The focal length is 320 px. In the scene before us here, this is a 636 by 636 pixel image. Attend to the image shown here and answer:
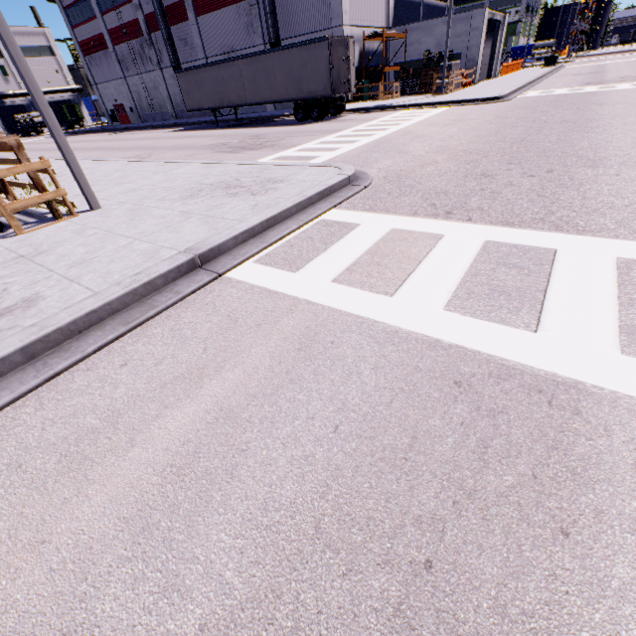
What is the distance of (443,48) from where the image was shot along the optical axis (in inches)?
1077

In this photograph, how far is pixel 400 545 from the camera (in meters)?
1.71

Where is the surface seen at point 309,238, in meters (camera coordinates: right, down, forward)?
(-0.14, -1.32, 5.23)

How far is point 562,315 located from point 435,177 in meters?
5.28

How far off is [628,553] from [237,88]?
1133 inches

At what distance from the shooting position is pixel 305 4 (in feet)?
80.1

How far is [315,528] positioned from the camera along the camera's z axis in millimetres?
1820

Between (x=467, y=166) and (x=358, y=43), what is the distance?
26.1m

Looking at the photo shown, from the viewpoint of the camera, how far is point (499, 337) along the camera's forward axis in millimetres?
2889

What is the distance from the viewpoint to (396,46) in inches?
1148

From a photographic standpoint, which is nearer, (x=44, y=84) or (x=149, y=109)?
(x=149, y=109)

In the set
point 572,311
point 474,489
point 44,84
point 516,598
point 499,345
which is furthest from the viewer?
point 44,84

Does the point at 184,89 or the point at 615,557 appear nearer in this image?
the point at 615,557

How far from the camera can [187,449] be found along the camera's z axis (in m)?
2.32

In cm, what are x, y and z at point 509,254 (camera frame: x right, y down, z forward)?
(244, -81, 406)

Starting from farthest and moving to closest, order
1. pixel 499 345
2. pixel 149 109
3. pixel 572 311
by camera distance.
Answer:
pixel 149 109, pixel 572 311, pixel 499 345

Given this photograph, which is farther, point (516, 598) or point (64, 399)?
point (64, 399)

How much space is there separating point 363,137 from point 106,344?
13.0 meters

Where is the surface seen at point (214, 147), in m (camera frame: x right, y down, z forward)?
(-5.16, -8.47, 15.81)

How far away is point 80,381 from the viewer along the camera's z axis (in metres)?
3.05

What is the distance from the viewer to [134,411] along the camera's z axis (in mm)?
2666

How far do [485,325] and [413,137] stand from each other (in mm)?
11126

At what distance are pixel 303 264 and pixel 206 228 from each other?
2.08 m
